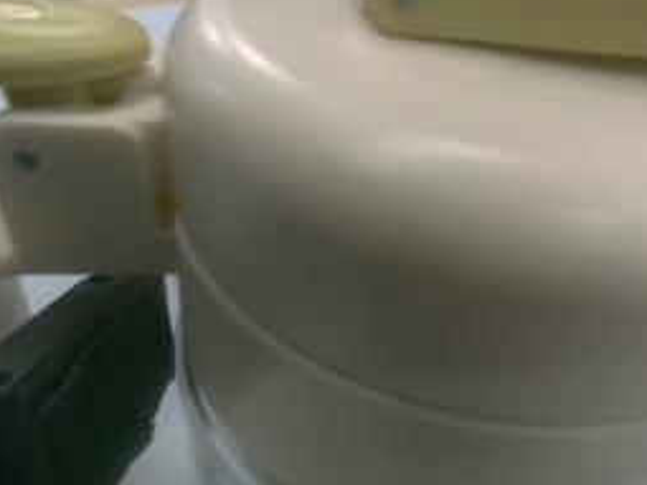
Report the point-to-point distance between the spot at pixel (x=100, y=112) and the spot at pixel (x=123, y=229).
Options: 1.3 cm | 2.6 cm | 5.1 cm

1.3 cm

What's the camera depth reading for the spot at pixel (x=551, y=219)?
Options: 4.4 cm | 2.1 cm | 6.3 cm | 3.0 cm

4.4 cm

Find the distance between the spot at pixel (x=617, y=92) and the camera.
Options: 7.7 cm | 5.3 cm

5.3 cm

Less than 10 cm between the lens and the spot at pixel (x=123, y=229)?
Options: Yes | No

Yes

I need the actual distance from the spot at pixel (x=470, y=41) to the spot at pixel (x=64, y=212), not the on-screen one.
Options: 2.2 cm | 3.3 cm | 5.0 cm

5.0 cm

Quick one: depth of the spot at pixel (x=470, y=41)?
Options: 1.8 cm | 10.6 cm | 5.9 cm | 3.3 cm

5.9 cm

Find the distance between the spot at pixel (x=110, y=417) and the camera.
Options: 7.5 cm | 3.2 cm | 4.9 cm

7.5 cm

